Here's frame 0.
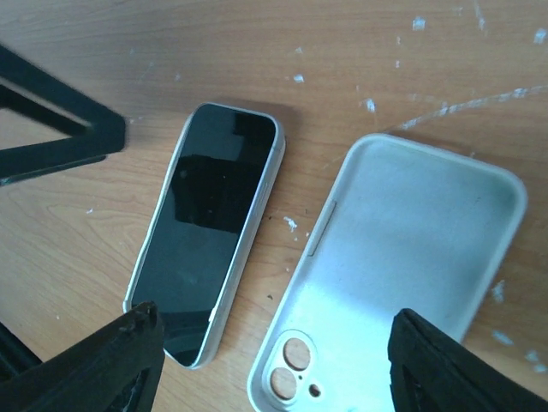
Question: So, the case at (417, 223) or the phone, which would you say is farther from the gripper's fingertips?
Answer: The phone.

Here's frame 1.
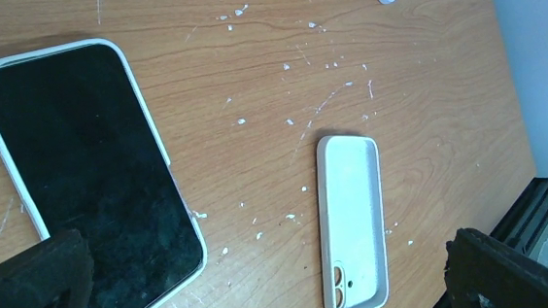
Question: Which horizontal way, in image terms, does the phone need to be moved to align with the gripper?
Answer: Right.

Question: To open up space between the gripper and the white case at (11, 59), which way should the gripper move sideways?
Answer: Right.

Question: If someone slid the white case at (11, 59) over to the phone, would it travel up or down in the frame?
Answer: Down.

